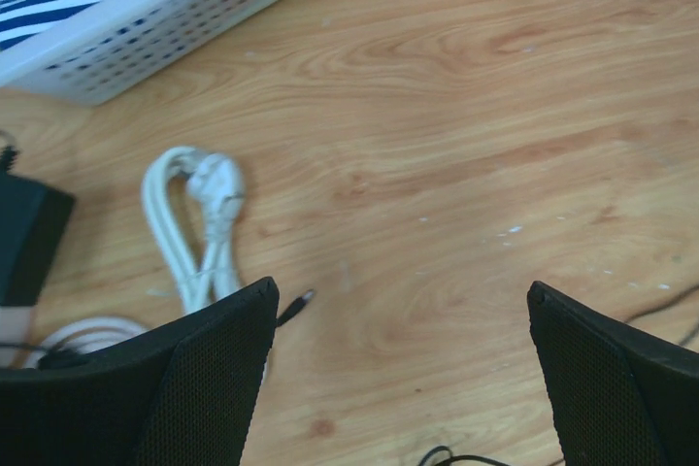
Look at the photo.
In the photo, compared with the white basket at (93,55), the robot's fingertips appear lower.
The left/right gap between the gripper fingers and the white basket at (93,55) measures 18.0 centimetres to the left.
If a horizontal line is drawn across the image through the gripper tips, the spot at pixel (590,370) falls below it.
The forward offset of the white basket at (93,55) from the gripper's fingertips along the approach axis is 14.8 centimetres.
